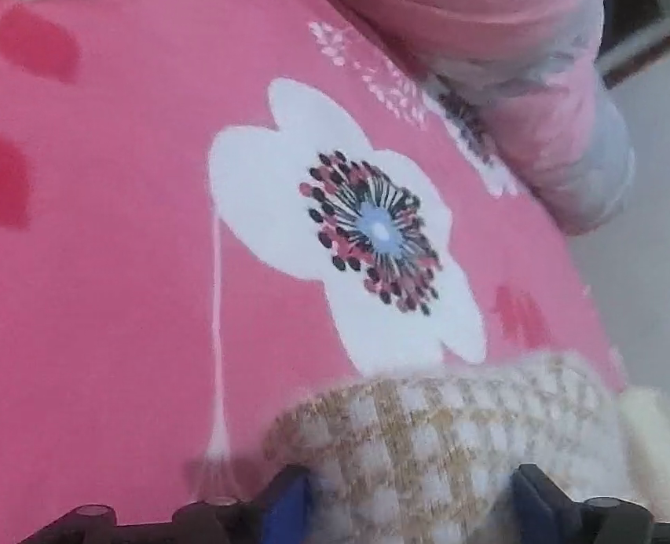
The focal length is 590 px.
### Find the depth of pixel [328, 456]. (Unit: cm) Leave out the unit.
14.3

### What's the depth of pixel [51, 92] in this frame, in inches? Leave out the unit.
8.4

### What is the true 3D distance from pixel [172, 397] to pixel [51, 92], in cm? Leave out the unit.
13.3

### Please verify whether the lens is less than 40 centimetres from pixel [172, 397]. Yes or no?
yes

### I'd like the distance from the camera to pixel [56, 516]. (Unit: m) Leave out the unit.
0.128

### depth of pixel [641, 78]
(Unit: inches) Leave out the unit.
68.3

